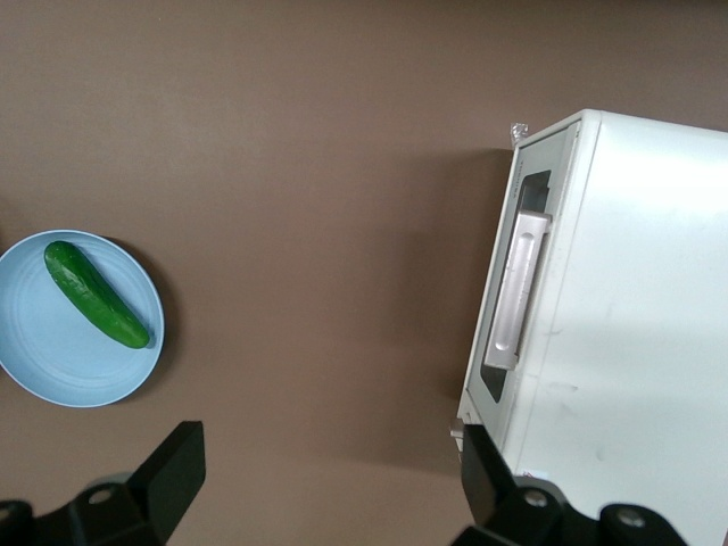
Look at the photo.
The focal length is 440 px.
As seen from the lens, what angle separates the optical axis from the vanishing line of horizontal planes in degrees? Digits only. 81
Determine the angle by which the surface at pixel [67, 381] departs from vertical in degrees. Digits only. 73
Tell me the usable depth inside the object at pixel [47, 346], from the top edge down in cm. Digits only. 1.6
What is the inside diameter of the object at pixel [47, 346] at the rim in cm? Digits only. 21.8
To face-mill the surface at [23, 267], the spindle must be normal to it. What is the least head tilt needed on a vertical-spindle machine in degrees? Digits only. 23
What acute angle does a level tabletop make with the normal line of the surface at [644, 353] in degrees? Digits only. 89
